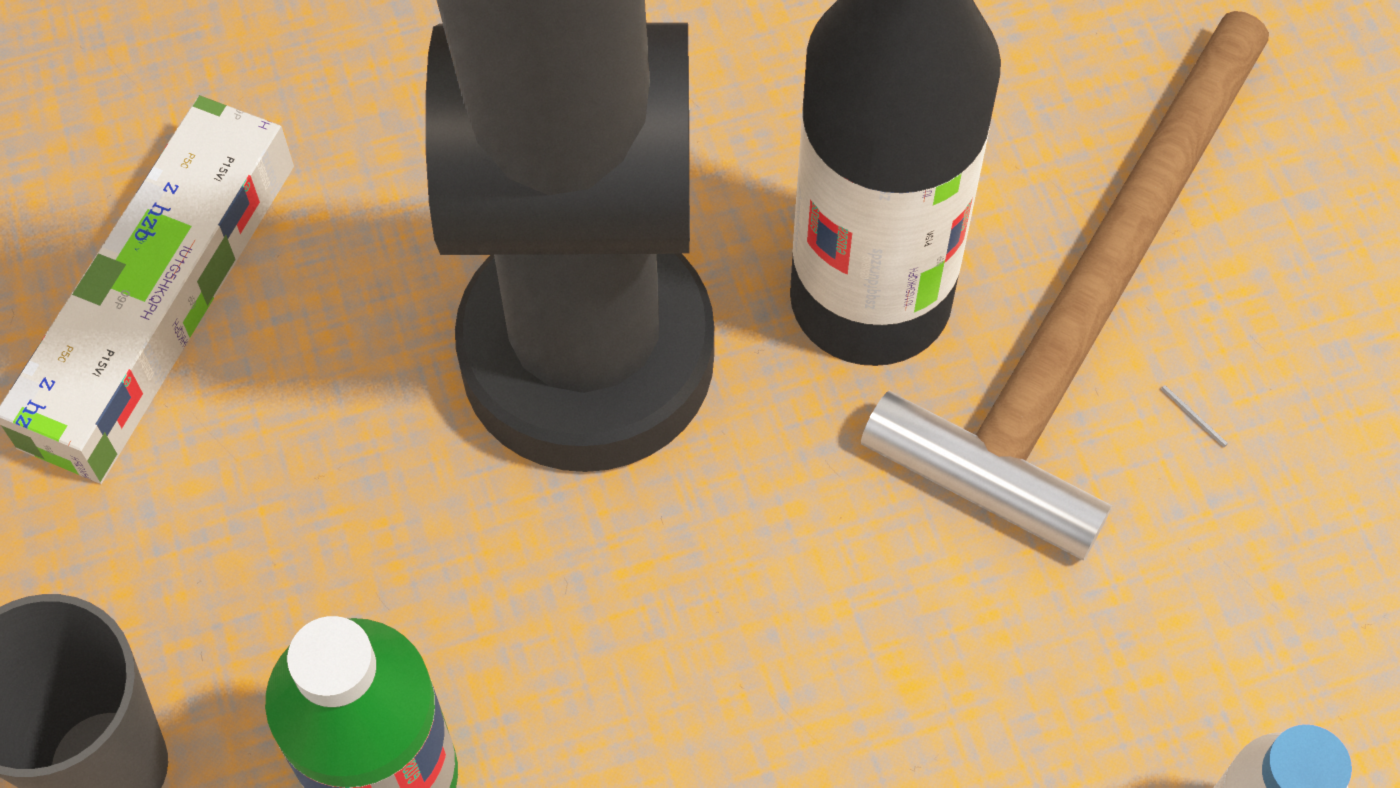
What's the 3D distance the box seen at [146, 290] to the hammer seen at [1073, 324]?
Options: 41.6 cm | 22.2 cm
41.6 cm
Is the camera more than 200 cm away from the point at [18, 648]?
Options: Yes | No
No
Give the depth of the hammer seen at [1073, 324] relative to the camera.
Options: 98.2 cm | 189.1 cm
98.2 cm
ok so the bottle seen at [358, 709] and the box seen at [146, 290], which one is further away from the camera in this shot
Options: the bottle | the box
the box
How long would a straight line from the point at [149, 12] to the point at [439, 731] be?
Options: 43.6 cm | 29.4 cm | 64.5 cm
43.6 cm
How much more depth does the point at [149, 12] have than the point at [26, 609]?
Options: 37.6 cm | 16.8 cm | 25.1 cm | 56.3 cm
25.1 cm
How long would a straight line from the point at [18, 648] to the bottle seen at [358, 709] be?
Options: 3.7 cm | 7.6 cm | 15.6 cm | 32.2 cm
15.6 cm
